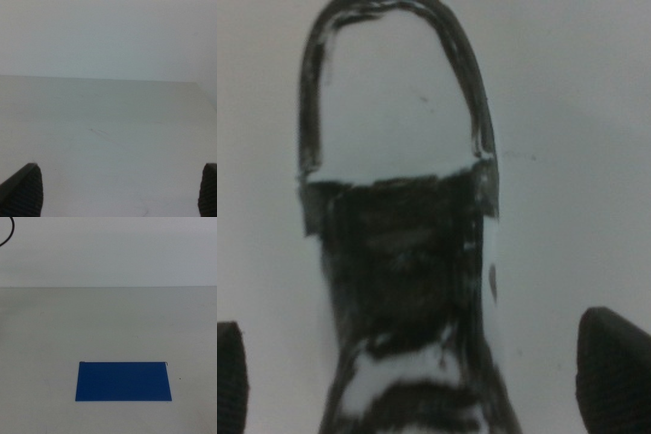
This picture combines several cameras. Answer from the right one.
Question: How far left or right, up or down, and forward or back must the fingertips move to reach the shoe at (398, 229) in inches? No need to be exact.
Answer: Left 0 inches, up 1 inch, forward 1 inch.

